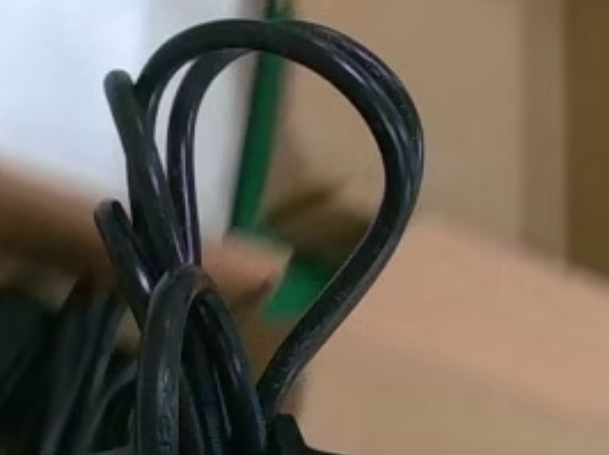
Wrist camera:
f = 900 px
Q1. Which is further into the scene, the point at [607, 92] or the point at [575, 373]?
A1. point at [607, 92]

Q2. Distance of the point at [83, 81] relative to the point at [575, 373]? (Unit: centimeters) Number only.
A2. 22.3

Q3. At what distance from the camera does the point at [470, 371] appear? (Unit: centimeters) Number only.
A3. 35.1

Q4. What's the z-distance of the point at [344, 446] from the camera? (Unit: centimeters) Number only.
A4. 31.6

